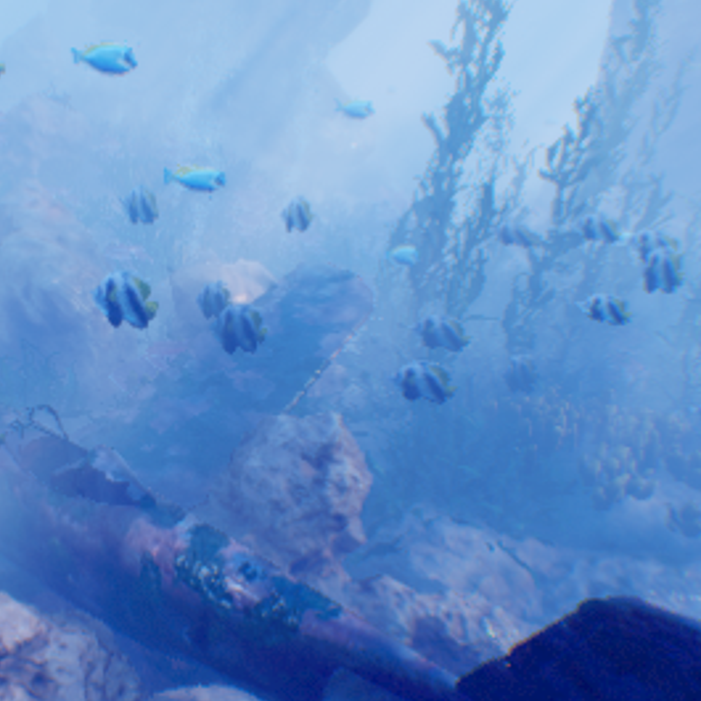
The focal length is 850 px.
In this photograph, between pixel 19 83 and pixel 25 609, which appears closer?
pixel 25 609

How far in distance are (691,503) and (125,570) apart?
8.72m

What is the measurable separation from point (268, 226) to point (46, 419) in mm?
13604

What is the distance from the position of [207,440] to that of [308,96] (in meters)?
26.0

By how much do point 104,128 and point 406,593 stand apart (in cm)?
2080

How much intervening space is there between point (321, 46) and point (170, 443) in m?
29.1

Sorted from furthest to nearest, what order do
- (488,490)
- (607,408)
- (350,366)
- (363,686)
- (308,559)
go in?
(350,366) > (607,408) > (488,490) > (308,559) > (363,686)

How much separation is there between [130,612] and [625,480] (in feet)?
28.6

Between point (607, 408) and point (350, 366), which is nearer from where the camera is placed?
point (607, 408)

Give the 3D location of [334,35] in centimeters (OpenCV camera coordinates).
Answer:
(-103, -1317, 3646)

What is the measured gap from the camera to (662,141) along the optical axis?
2561 centimetres

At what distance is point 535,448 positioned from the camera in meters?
14.4

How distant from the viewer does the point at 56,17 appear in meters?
40.5

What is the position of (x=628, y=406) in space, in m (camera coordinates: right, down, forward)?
(4.74, 1.03, 16.75)

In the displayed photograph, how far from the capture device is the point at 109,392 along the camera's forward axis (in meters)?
14.2

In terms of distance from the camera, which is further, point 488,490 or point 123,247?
point 123,247

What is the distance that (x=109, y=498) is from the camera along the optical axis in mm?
8805

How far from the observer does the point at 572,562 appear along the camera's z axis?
12539 millimetres

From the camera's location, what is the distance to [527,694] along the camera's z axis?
18.2 ft

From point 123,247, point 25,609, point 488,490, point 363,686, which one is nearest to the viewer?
point 363,686

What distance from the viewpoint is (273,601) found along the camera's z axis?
260 inches

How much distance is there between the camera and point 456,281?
1328 cm

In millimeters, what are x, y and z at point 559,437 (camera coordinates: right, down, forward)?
(3070, 1390, 14300)
